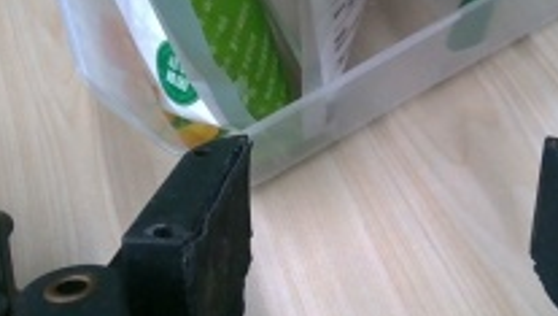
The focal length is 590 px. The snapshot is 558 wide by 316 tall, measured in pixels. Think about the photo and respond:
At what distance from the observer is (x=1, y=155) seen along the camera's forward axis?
1.109ft

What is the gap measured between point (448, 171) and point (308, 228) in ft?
0.211

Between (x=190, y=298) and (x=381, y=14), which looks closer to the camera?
(x=190, y=298)

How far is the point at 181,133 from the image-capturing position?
23.9cm

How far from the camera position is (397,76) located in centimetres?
23.5

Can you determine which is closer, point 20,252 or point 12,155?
point 20,252

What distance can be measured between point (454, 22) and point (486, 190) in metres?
0.069

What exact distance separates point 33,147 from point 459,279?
23.7 cm

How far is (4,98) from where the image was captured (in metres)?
0.359

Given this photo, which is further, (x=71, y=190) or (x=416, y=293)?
(x=71, y=190)

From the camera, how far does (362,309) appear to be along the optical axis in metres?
0.230

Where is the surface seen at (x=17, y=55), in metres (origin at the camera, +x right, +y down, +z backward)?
(-0.160, -0.064, -0.376)

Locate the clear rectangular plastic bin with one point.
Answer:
(413,60)

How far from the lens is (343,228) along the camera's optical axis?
24.8cm

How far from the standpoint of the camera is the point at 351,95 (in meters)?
0.232

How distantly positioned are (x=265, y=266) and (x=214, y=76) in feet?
0.303

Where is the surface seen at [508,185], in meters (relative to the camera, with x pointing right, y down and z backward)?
(0.093, 0.011, -0.231)

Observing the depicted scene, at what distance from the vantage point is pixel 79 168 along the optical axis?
314 millimetres
